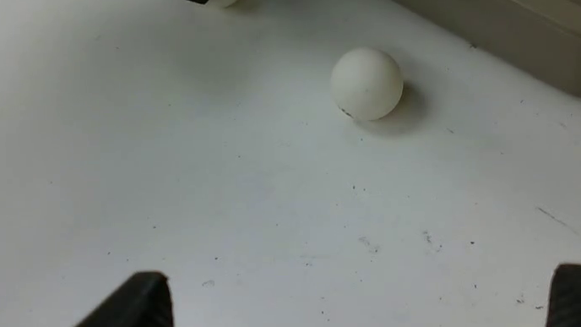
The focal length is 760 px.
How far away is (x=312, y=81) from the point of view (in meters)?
0.456

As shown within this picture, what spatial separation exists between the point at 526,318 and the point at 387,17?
0.210 meters

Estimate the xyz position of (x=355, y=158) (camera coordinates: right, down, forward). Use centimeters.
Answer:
(3.5, -0.3, 41.8)

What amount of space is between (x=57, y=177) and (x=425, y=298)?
8.74 inches

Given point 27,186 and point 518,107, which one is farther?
point 27,186

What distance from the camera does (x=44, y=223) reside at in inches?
17.05

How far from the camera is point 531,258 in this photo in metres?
0.366

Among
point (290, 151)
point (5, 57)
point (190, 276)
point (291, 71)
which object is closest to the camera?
point (190, 276)

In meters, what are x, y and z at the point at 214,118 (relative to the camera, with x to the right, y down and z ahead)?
(-0.044, -0.026, 0.453)

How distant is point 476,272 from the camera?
36.7 cm

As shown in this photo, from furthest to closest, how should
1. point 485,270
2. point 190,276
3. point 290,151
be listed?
1. point 290,151
2. point 190,276
3. point 485,270

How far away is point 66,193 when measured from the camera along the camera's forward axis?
44.2cm

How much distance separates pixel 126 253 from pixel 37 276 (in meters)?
0.047

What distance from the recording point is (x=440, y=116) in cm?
42.3

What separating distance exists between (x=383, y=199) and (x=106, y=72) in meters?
0.204

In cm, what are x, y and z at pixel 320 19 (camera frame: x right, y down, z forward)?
(1.9, -9.2, 48.4)

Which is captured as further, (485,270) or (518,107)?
(518,107)

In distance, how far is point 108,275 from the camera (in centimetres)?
40.6

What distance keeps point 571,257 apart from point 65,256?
259 millimetres

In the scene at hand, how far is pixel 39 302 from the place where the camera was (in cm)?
40.5

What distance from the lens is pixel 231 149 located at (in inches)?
17.21
